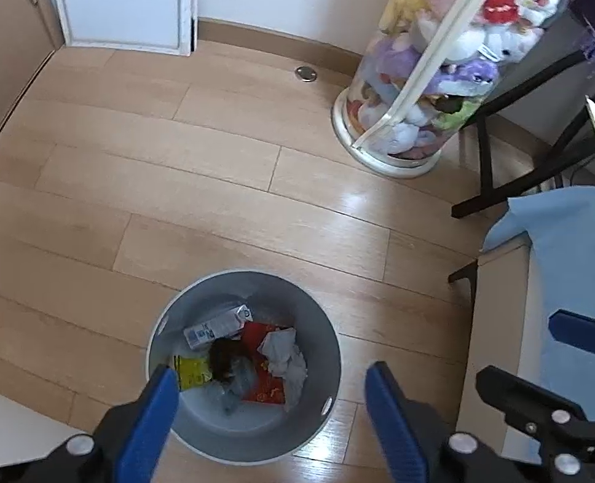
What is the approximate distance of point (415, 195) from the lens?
84.0 centimetres

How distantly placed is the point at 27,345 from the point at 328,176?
714 mm

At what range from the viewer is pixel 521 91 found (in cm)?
74.4

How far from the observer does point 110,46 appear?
0.842 meters

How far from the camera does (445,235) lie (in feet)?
2.689

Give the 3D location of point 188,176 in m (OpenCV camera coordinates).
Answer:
(-0.222, -0.138, 0.748)

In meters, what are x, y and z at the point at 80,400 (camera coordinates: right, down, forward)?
(-0.392, 0.283, 0.558)

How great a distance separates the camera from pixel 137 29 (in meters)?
0.804

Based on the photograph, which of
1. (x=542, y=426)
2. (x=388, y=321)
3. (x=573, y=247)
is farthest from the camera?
(x=388, y=321)

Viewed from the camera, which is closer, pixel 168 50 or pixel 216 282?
pixel 216 282

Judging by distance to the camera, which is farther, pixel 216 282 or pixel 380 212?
pixel 380 212

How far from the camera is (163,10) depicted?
753mm

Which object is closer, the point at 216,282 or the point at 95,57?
the point at 216,282

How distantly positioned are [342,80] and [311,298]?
709 millimetres

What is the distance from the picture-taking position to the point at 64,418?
0.538 m

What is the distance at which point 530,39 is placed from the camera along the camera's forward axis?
48.0 centimetres

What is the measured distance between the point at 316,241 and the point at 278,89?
40.1 centimetres

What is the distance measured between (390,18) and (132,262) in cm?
66.6

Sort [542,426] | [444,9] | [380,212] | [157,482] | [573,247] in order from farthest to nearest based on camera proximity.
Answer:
[380,212], [157,482], [444,9], [573,247], [542,426]

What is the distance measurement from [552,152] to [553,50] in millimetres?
343

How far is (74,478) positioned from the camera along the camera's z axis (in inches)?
2.19

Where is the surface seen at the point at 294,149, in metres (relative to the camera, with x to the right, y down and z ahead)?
(-0.004, -0.203, 0.817)

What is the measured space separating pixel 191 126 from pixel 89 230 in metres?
0.317
